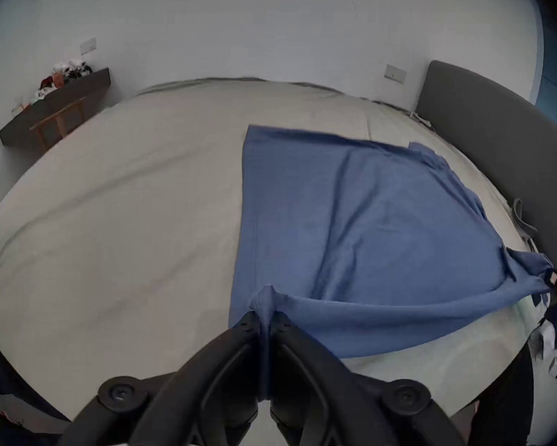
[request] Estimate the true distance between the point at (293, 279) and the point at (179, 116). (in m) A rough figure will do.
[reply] 0.58
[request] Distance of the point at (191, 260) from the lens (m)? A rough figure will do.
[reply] 0.20
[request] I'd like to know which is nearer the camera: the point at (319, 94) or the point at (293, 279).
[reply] point at (293, 279)
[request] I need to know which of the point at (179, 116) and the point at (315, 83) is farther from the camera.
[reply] point at (315, 83)
